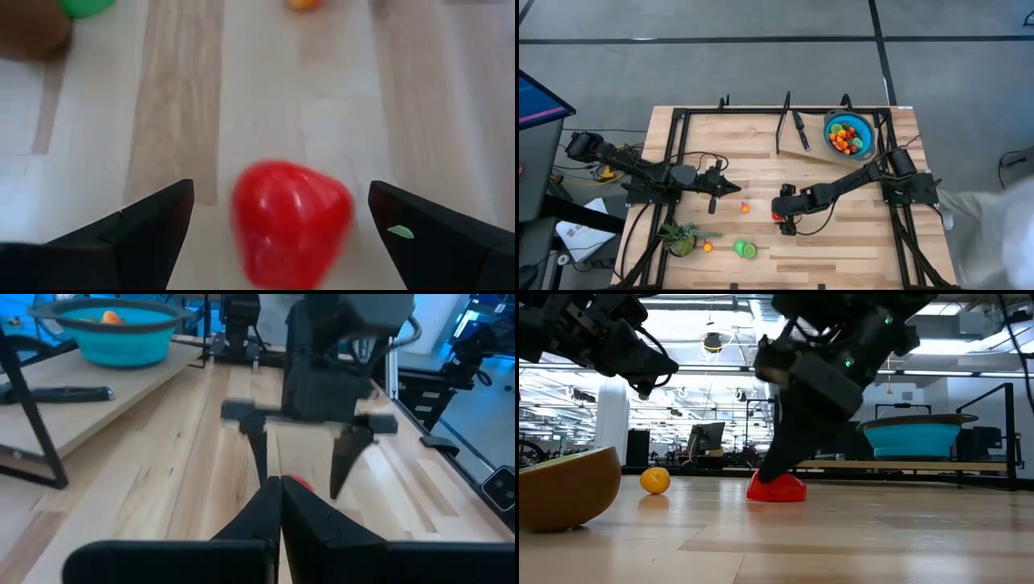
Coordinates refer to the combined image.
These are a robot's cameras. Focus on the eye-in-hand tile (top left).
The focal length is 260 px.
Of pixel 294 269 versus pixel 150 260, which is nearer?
pixel 150 260

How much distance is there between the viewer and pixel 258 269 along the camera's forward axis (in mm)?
109

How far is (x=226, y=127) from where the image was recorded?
0.14m

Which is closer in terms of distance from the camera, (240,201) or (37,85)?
(240,201)

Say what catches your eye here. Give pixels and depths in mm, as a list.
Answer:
- red toy fruit (291, 222): 108 mm

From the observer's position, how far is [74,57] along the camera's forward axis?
0.500 feet

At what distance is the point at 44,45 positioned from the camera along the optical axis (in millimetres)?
138

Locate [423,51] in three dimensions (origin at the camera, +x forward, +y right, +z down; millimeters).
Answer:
(149, 95, -54)

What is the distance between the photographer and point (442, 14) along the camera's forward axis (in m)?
0.16

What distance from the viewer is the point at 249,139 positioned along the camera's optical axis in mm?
137

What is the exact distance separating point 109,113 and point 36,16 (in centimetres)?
5.6

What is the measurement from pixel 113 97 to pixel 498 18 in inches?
9.00

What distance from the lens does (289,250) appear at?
107mm

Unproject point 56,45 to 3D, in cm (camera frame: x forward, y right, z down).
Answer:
(14.3, -11.1, -5.5)

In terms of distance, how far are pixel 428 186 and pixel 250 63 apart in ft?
0.37

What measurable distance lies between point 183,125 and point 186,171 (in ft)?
0.08

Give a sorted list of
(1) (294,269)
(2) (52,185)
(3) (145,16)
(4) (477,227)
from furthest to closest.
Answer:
1. (3) (145,16)
2. (2) (52,185)
3. (1) (294,269)
4. (4) (477,227)

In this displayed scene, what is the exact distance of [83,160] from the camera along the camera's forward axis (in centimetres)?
13.6
